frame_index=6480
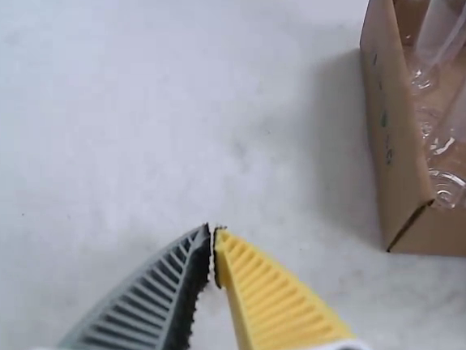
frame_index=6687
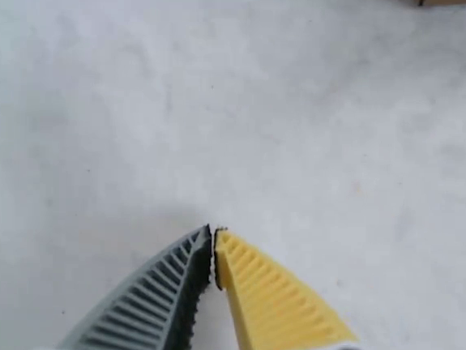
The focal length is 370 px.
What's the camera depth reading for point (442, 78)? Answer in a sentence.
Measured from the camera, point (442, 78) is 13.9 centimetres away.

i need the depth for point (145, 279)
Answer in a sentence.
Point (145, 279) is at a depth of 10.4 centimetres.

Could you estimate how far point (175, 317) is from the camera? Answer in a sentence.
The scene depth at point (175, 317) is 9.1 centimetres.

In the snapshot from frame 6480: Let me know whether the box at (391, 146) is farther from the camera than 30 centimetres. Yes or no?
No.

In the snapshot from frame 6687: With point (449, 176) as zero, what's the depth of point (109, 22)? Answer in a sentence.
The front-to-back separation from point (449, 176) back to point (109, 22) is 3.6 centimetres.

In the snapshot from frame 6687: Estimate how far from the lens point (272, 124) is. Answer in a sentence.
The camera is separated from point (272, 124) by 14.9 centimetres.

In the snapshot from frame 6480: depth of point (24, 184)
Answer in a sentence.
Along the camera's viewing axis, point (24, 184) is 22.4 centimetres out.

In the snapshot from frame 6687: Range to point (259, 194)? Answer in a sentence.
Point (259, 194) is at a depth of 14.6 centimetres.

